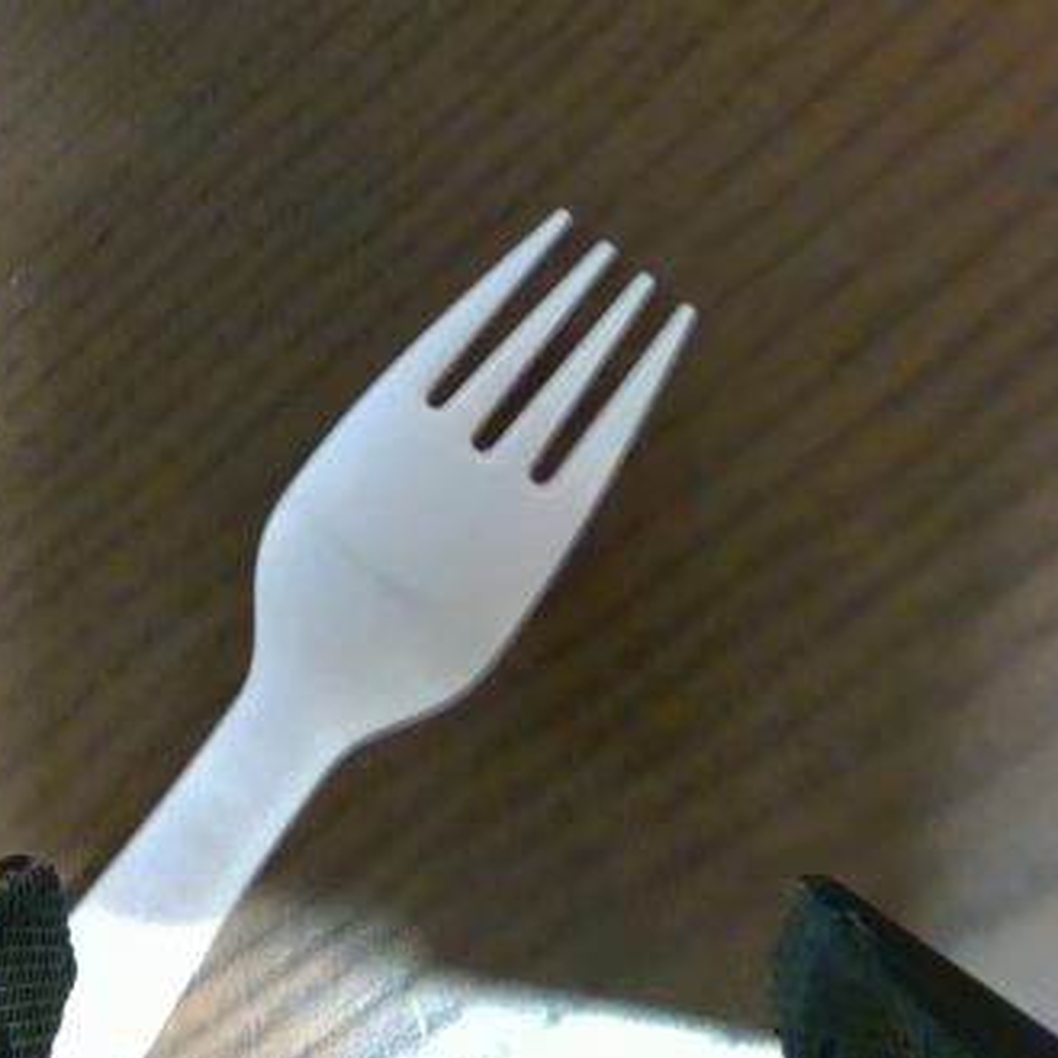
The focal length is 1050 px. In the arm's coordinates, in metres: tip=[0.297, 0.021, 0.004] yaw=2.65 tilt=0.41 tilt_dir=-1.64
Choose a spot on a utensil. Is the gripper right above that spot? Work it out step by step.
Utensil: at (422, 535)
Where the gripper would land: (437, 887)
Gap right in the image ≈ -0.001 m
Gap up in the image ≈ 0.038 m
Image right, in the arm's axes = (cos(yaw), sin(yaw)) = (cos(2.65), sin(2.65)) = (-0.882, 0.472)
Image up, in the arm's axes = (-sin(yaw), cos(yaw)) = (-0.472, -0.882)
Move = gap right × image right + gap up × image up = -0.001 × (-0.882, 0.472) + 0.038 × (-0.472, -0.882) = (-0.017, -0.034) m
Target = tip + move = (0.297, 0.021) + (-0.017, -0.034) = (0.280, -0.013) m
Distance to move = √((-0.017)² + (-0.034)²) = 0.038 m
Lined up (within 0.02 m)? 0.038 ≥ 0.02, so no
